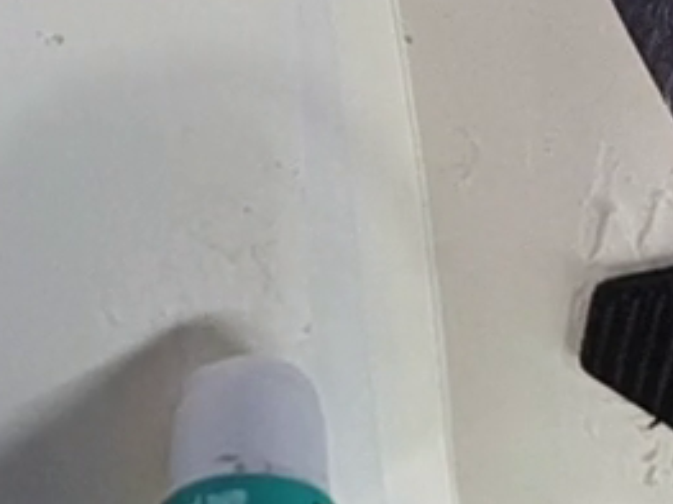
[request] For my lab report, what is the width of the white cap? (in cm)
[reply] 1.9
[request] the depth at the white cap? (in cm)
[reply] 10.6
